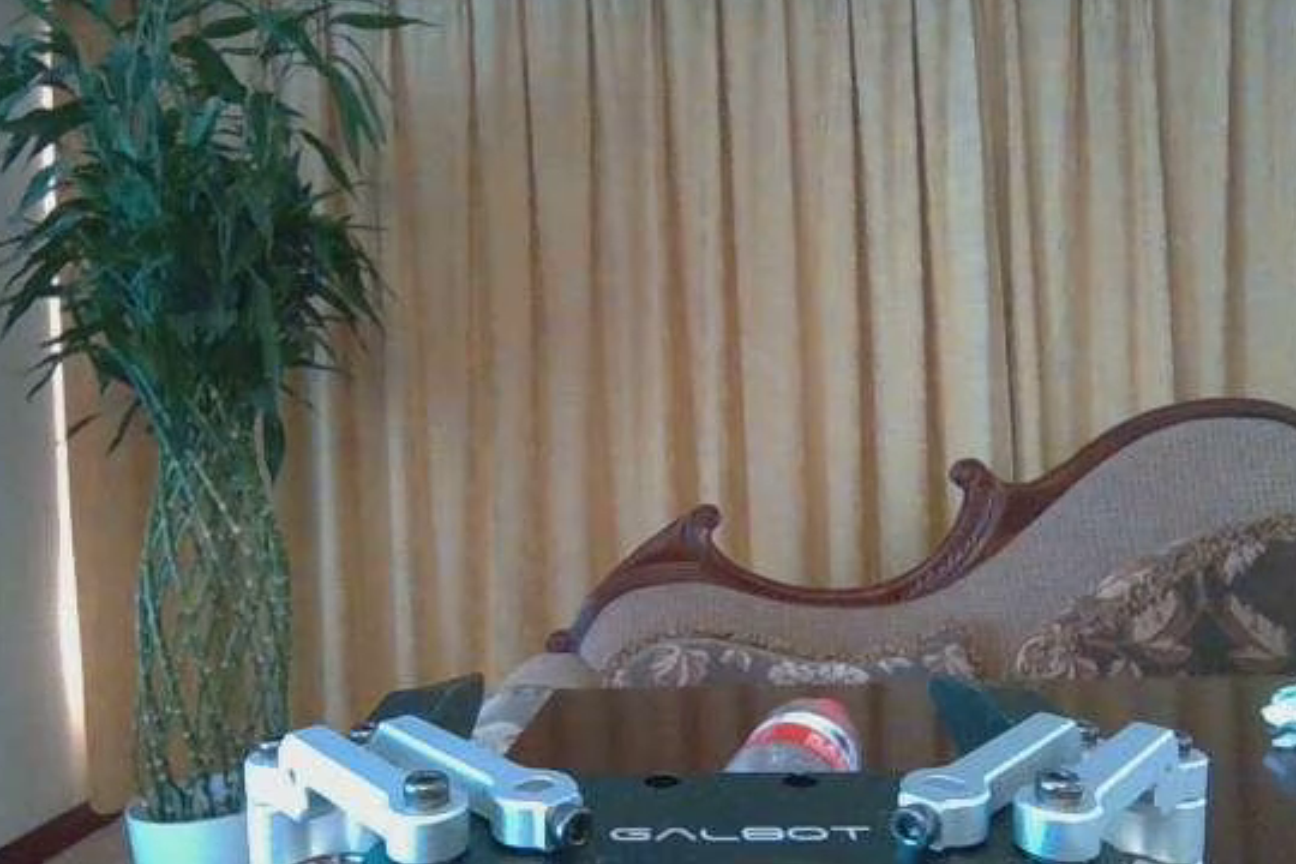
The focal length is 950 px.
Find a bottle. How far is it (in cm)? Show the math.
Position in the image: (800, 735)
Edges: (750, 736), (858, 736)
Span in the image = 858 - 750 = 108 px
True span: about 5.9 cm
Distance from the camera = focal length * true span / span in the image = 950 * 5.9 / 108 = 51.9 cm
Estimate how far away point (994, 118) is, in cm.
244.4
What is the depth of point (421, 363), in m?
2.564
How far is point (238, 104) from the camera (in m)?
2.019
